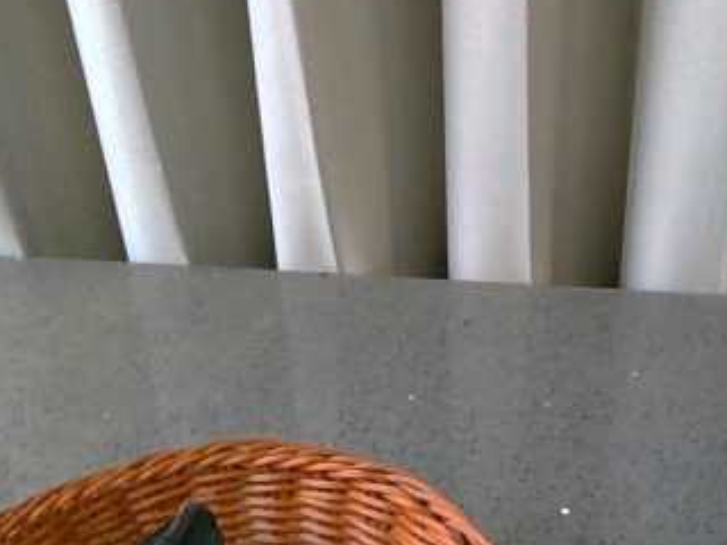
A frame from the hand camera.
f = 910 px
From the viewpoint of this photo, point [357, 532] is 15.0 in away.
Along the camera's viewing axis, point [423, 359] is 23.3 in out.
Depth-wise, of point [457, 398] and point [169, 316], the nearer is point [457, 398].
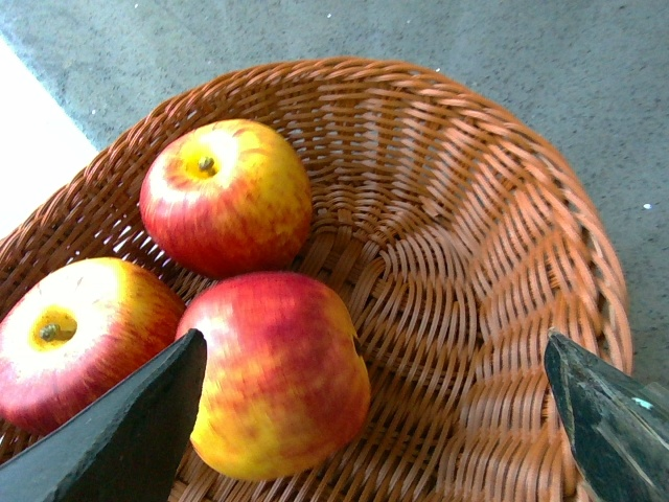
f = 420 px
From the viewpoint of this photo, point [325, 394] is 5.3 in away.
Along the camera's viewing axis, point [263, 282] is 5.9 in out.
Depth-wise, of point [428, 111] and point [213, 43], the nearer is point [428, 111].
